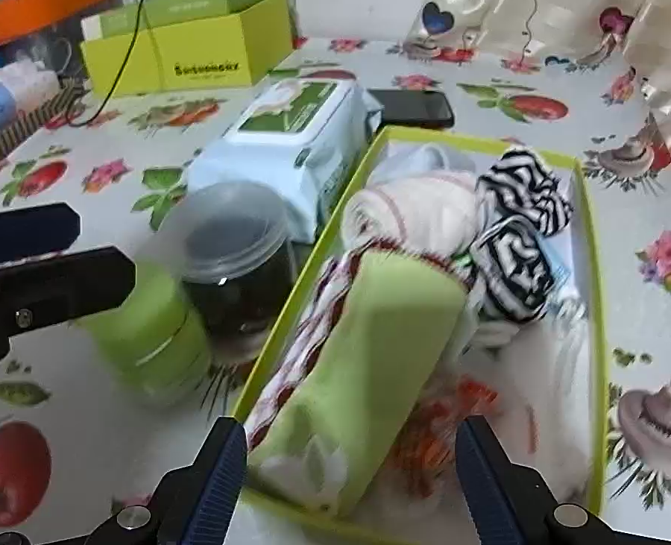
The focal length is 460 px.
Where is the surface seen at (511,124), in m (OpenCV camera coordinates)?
(0.173, -0.150, 0.416)

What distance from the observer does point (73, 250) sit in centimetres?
32.7

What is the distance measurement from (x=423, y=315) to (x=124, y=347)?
0.13 metres

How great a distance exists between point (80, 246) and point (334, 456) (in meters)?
0.28

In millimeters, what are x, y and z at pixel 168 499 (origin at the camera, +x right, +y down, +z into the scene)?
(-34, 44, 79)

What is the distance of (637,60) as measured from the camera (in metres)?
0.45

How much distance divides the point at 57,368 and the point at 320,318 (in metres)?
0.19

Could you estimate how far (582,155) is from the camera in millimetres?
366

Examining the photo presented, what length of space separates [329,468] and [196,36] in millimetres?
517

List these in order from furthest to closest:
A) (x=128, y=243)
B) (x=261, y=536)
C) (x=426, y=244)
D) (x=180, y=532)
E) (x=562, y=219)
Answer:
(x=128, y=243)
(x=562, y=219)
(x=426, y=244)
(x=261, y=536)
(x=180, y=532)

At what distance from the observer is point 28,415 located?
22.2 centimetres

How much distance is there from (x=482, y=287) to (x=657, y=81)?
51.9 centimetres

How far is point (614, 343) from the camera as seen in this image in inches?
8.91

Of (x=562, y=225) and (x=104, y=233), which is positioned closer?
(x=562, y=225)

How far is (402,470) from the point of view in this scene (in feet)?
0.56

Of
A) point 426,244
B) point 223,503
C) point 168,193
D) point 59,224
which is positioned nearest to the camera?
point 223,503

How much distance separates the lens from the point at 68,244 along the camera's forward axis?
0.16 metres

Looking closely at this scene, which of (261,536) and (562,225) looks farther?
(562,225)

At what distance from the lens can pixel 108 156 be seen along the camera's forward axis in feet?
1.44

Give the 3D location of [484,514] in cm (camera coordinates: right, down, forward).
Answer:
(3.2, 5.2, 8.6)

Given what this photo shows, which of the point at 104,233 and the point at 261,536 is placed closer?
the point at 261,536

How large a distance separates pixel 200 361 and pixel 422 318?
0.12m

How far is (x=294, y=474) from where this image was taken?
162 mm
